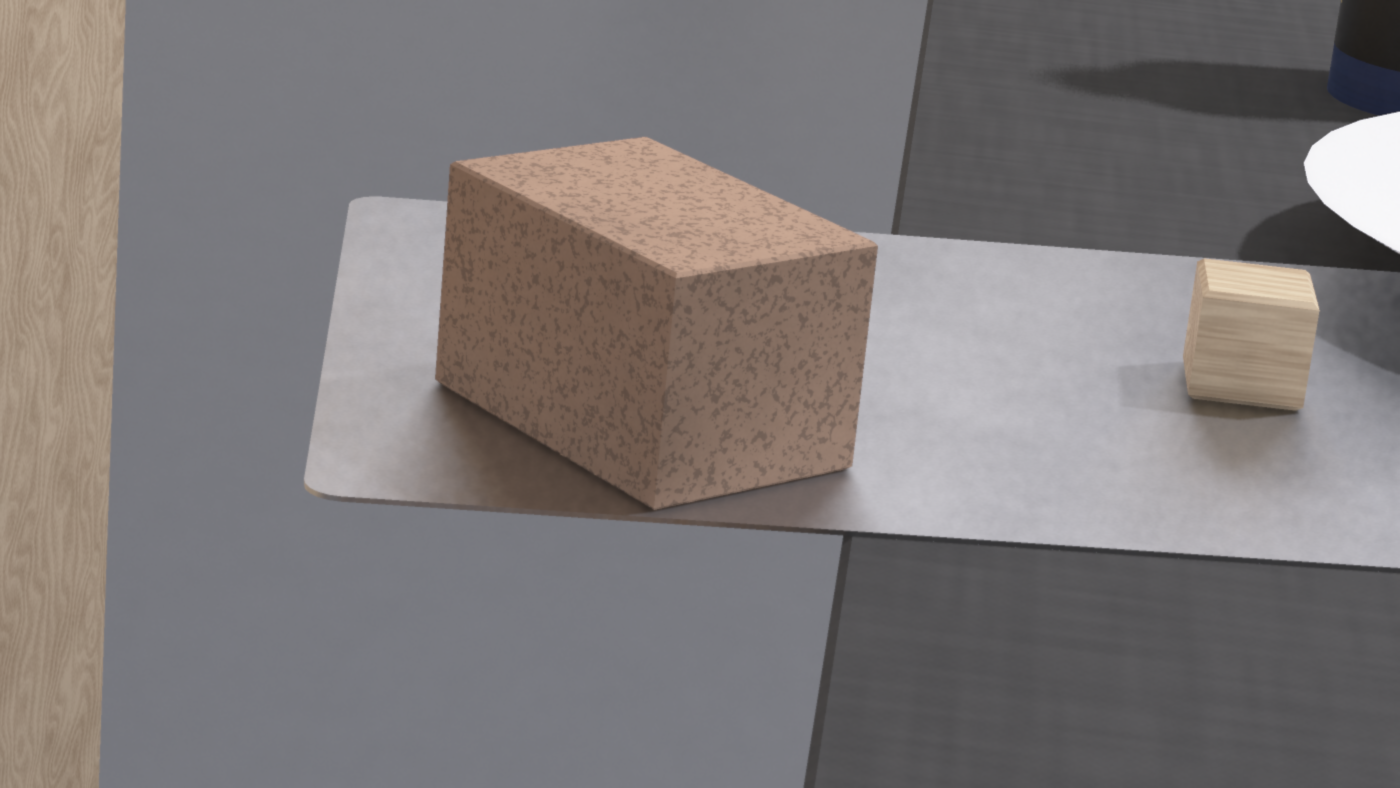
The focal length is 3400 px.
The cube seen at (x=1250, y=334) and the box seen at (x=654, y=318): distance?
[A] 34.4 cm
[B] 16.6 cm
[C] 148.0 cm
[D] 71.4 cm
Answer: B
Compute the depth of the cube seen at (x=1250, y=334) in camera coordinates.
[A] 52.1 cm
[B] 78.1 cm
Answer: B
depth check: the surface at (x=419, y=237) vs the box seen at (x=654, y=318), which is farther
[A] the box seen at (x=654, y=318)
[B] the surface at (x=419, y=237)
Answer: B
How far from the camera would you say the surface at (x=529, y=294) is?
[A] 438.5 cm
[B] 131.3 cm
[C] 71.8 cm
[D] 239.9 cm
Answer: C
Where along the depth axis is the surface at (x=388, y=13), counting from the camera?
[A] 192.1 cm
[B] 95.6 cm
[C] 47.6 cm
[D] 386.1 cm
Answer: D
Depth of the surface at (x=512, y=87) from the viewer?
[A] 362.0 cm
[B] 198.5 cm
Answer: A
